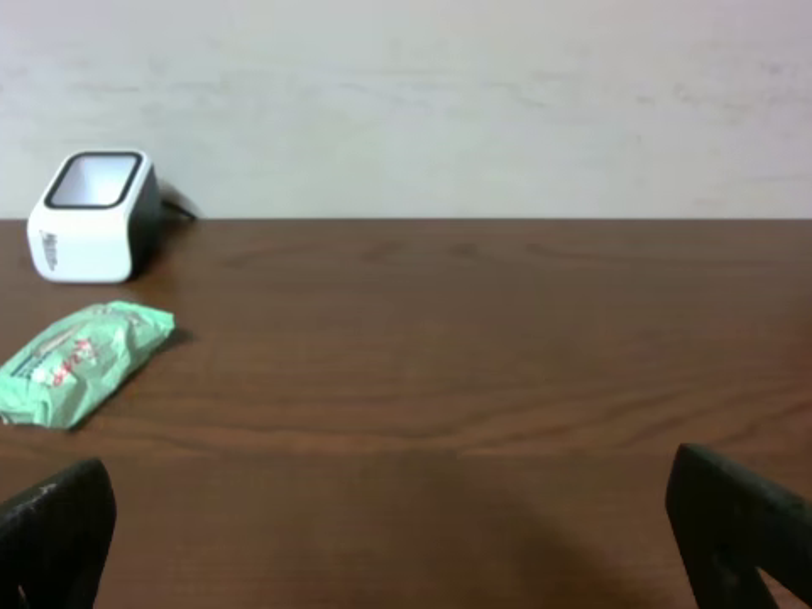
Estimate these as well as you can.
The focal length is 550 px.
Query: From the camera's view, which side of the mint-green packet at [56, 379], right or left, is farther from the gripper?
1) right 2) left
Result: 2) left
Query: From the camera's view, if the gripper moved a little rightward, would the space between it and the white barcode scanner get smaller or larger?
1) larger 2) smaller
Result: 1) larger
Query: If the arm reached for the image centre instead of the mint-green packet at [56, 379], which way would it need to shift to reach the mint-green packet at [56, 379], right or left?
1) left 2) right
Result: 1) left
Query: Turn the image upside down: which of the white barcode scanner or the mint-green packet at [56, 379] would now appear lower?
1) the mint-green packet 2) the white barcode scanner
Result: 2) the white barcode scanner
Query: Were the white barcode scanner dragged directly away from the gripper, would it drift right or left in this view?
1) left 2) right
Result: 1) left
